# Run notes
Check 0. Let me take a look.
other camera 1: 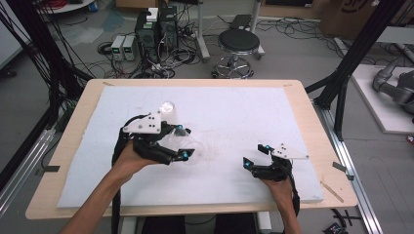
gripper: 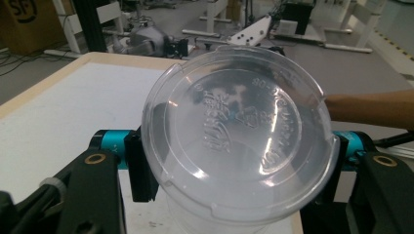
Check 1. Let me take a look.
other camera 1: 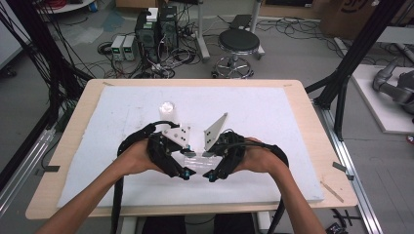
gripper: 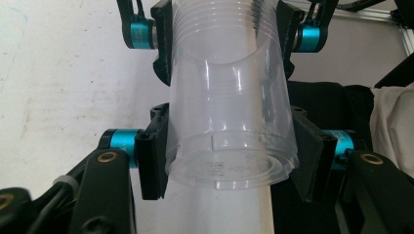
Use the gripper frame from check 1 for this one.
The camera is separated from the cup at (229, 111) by 3.1 inches.
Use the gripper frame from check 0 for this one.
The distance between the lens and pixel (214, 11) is 102.2 inches.
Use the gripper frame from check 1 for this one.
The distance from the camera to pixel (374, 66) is 46.3 inches.
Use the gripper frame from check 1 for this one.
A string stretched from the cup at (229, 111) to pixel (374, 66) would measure 57.6 inches.
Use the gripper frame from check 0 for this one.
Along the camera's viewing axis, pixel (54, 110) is 16.2 inches out.
